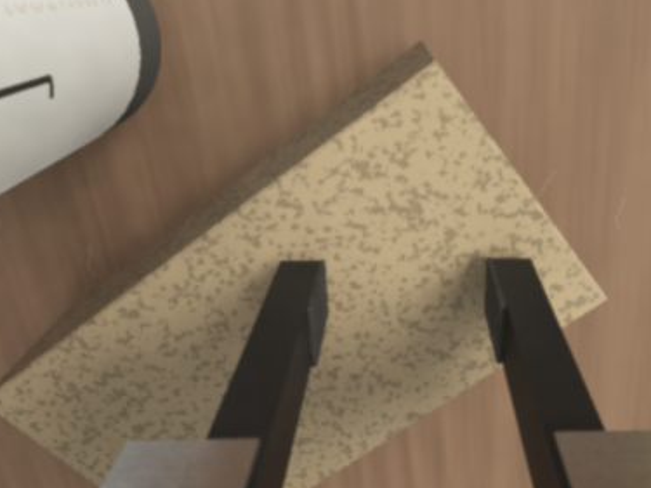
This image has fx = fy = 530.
**Question:** In this picture, how far from the camera is the box at 387,282 in cm? Reply in plain English.
**Answer:** The box at 387,282 appears at a camera distance of 13.9 centimeters.

**Question:** Looking at this photo, what's the depth of pixel 445,468 in cm? Reply in plain English.
**Answer:** In this image, the depth of pixel 445,468 is roughly 22.7 centimeters.

**Question:** In terms of depth, which comes first from the camera: pixel 124,308 or pixel 129,139? Reply in plain English.
**Answer:** Between pixel 124,308 and pixel 129,139, the one more in the foreground is pixel 124,308.

